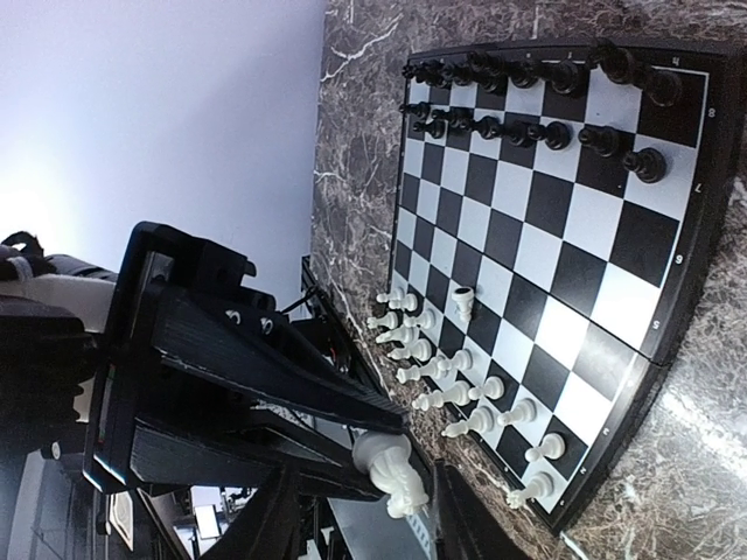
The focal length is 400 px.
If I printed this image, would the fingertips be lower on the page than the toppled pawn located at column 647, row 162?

Yes.

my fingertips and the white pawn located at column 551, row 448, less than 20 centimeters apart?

Yes.

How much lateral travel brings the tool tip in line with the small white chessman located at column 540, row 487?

About 10.9 centimeters to the right.

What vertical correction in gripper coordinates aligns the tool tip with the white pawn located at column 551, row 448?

The gripper's vertical error to the white pawn located at column 551, row 448, expressed in its own frame, is 8.6 centimeters down.

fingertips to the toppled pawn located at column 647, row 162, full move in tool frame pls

That's 11.9 centimeters to the right, 7.4 centimeters up and 8.1 centimeters forward.

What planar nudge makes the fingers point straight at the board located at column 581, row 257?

Move the gripper 11.2 centimeters to the right and 1.9 centimeters up.

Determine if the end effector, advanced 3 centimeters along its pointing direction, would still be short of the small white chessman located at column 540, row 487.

Yes.

